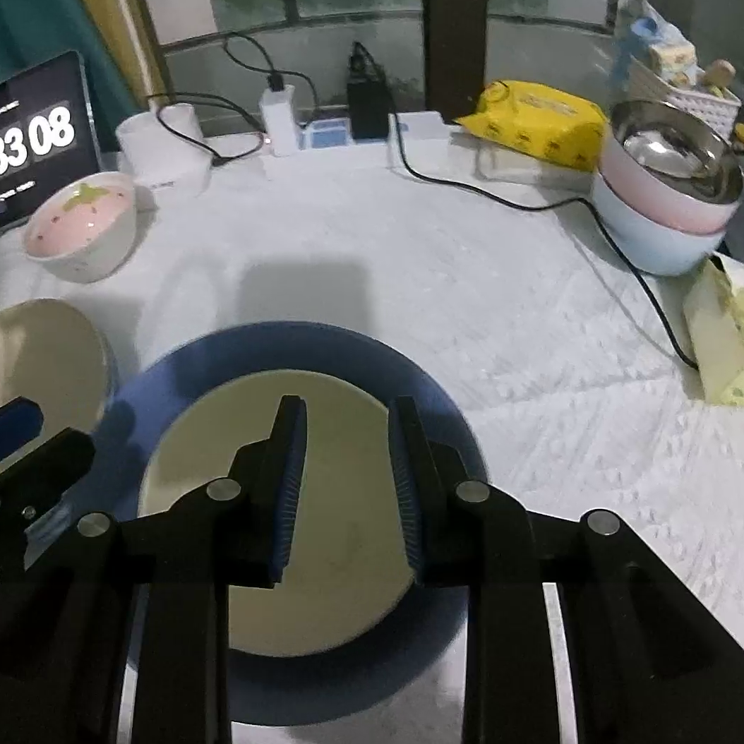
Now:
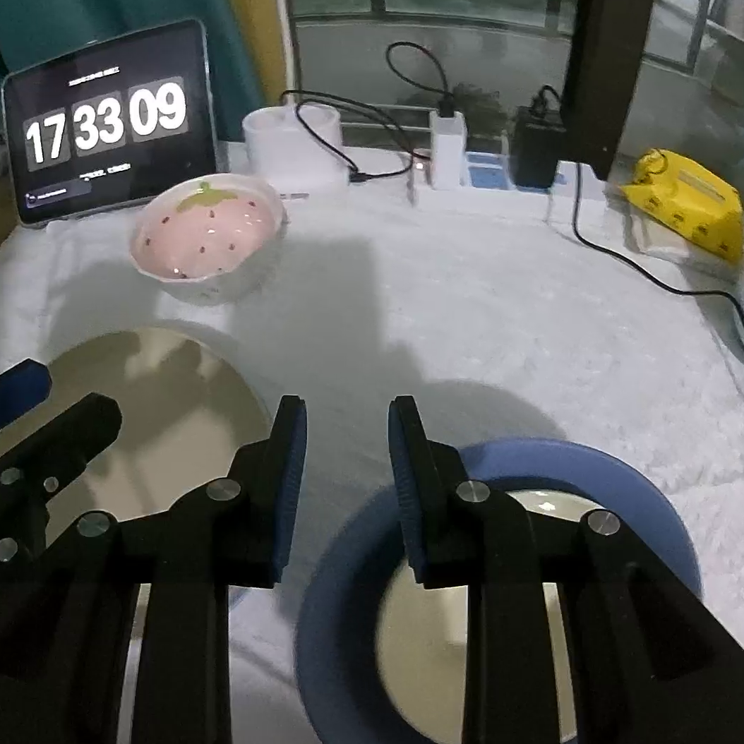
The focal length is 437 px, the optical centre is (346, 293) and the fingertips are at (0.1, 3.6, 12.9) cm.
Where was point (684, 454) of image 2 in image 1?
[537, 360]
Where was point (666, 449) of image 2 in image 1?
[511, 356]
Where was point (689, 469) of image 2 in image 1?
[544, 375]
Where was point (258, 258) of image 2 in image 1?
[121, 234]
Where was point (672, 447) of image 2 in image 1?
[520, 354]
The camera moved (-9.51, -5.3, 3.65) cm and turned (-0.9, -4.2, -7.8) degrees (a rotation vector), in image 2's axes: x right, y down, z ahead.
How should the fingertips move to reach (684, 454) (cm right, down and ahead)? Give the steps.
Same point in image 1: (537, 360)
Lens distortion: too large to triangulate
Estimated depth ≈ 21.5 cm
Right of the camera ≈ 23.0 cm
Down from the camera ≈ 10.9 cm
From the fingertips = (right, down, depth) - fingertips = (23.0, 10.9, 21.5) - (0.1, 3.6, 12.9) = (22.9, 7.3, 8.6) cm
Would the fingertips close on that exact spot? no
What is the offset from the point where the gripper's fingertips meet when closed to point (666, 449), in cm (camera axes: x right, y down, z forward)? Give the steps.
Same point in image 1: (511, 356)
Lens distortion: too large to triangulate
Estimated depth ≈ 22.1 cm
Right of the camera ≈ 21.5 cm
Down from the camera ≈ 10.5 cm
From the fingertips = (right, down, depth) - fingertips = (21.5, 10.5, 22.1) - (0.1, 3.6, 12.9) = (21.4, 6.9, 9.2) cm
Would the fingertips close on that exact spot? no
